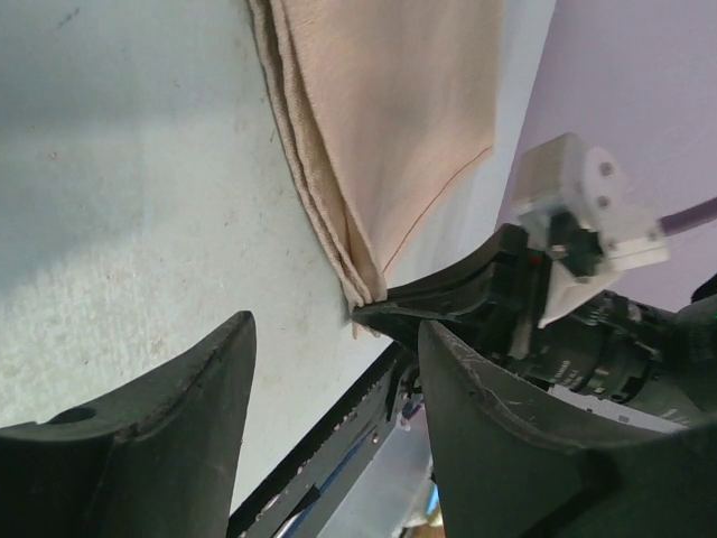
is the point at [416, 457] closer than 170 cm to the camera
yes

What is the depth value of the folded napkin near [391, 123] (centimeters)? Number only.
30.0

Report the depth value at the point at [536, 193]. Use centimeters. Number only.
19.2

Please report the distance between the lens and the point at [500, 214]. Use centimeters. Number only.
77.1

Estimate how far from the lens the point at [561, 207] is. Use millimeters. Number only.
184

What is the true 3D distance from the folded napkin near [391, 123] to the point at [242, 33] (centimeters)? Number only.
14.6

